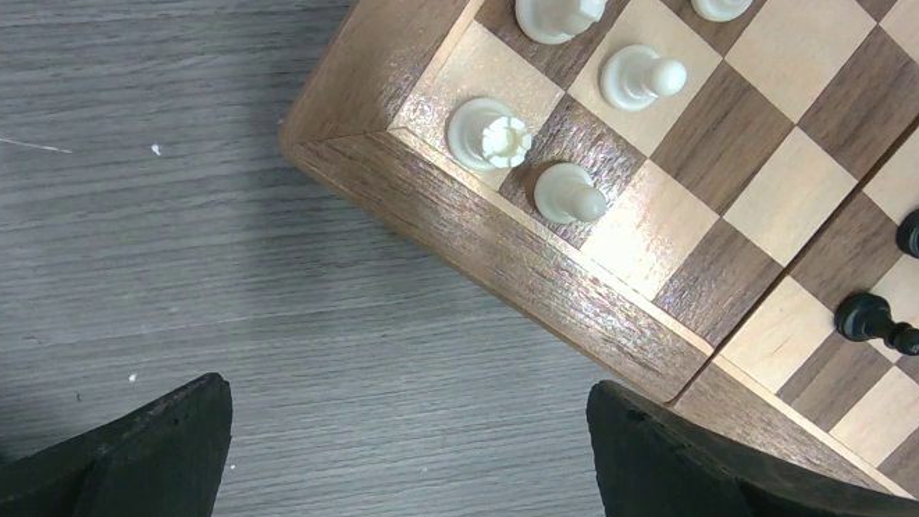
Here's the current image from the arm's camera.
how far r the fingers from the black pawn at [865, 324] Around 142 mm, I'd say.
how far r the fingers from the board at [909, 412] Around 183 mm, I'd say.
